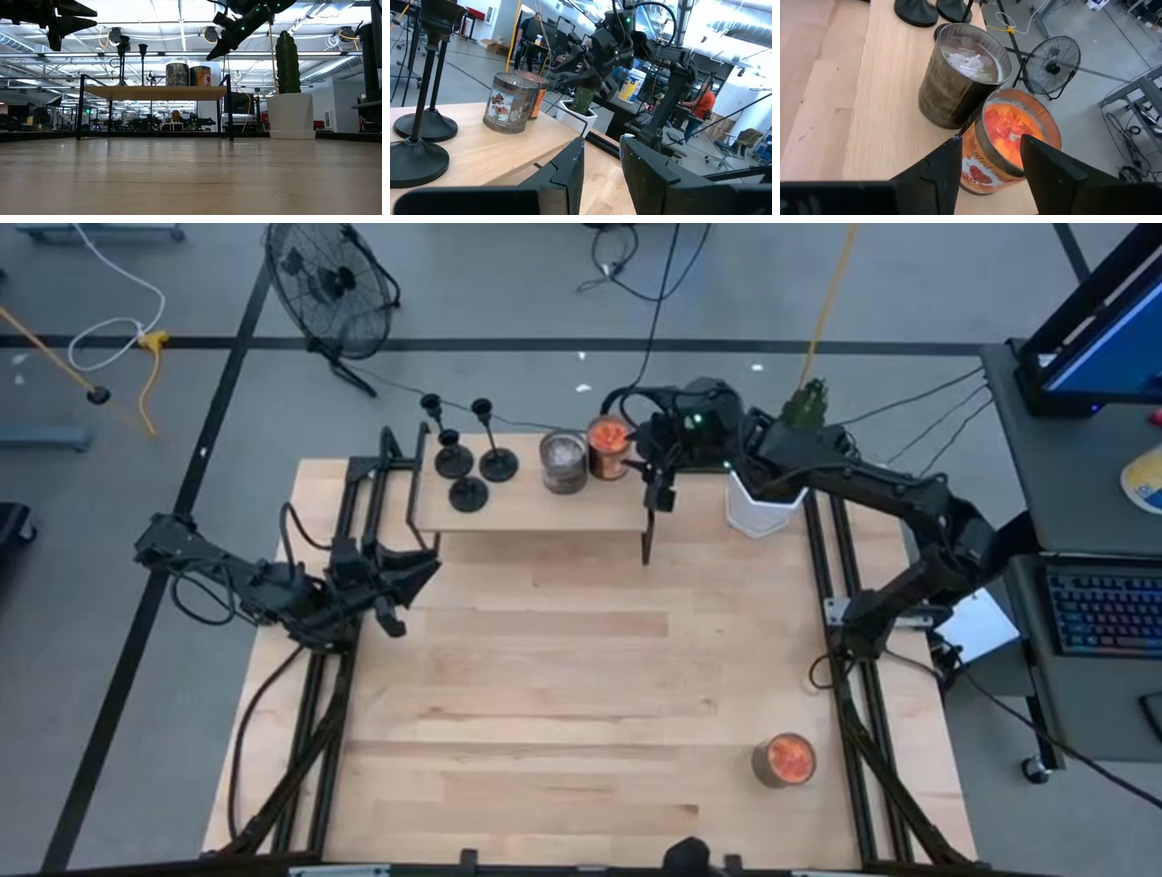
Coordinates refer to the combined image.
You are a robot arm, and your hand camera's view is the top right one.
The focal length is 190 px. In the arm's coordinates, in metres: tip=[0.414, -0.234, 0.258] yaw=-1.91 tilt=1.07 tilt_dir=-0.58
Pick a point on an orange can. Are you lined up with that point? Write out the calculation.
Orange can: pixel (1010, 140)
Where the gripper would land, going straight down: (938, 190)
Error right in the image ≈ 0.036 m
Error up in the image ≈ 0.024 m
Image right, in the arm's axes = (cos(yaw), sin(yaw)) = (cos(-1.91), sin(-1.91)) = (-0.333, -0.943)
Image up, in the arm's axes = (-sin(yaw), cos(yaw)) = (0.943, -0.333)
Move = error right × image right + error up × image up = 0.036 × (-0.333, -0.943) + 0.024 × (0.943, -0.333) = (0.011, -0.042) m
Target = tip + move = (0.414, -0.234) + (0.011, -0.042) = (0.425, -0.276) m
Distance to move = √(0.011² + (-0.042)²) = 0.043 m
Lined up (within 0.02 m)? 0.043 ≥ 0.02, so no
